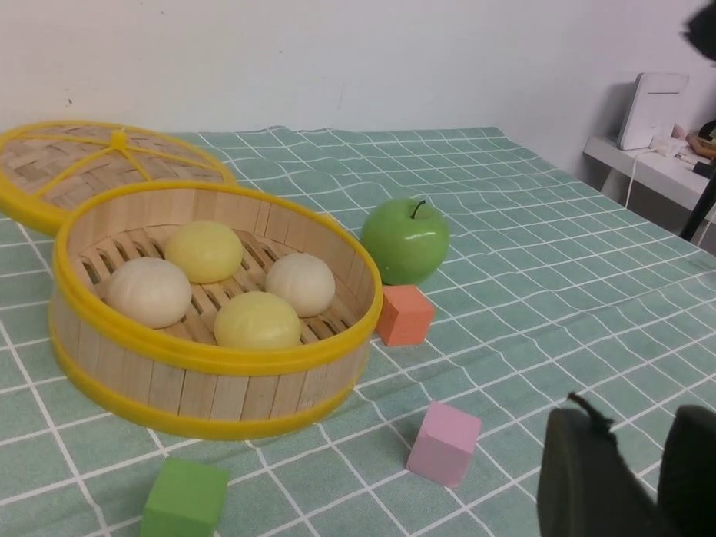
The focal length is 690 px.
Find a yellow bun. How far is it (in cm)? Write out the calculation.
Position in the image: (202, 250)
Endpoints: (180, 227), (232, 274)
Apparent size = sqrt((232 - 180)**2 + (274 - 227)**2) = 70 px
True size ~ 5.1 cm
Distance from the camera = focal length * true size / apparent size = 690 * 5.1 / 70 = 50.3 cm
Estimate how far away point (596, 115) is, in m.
1.348
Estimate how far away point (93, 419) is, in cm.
40.9
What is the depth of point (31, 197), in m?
0.562
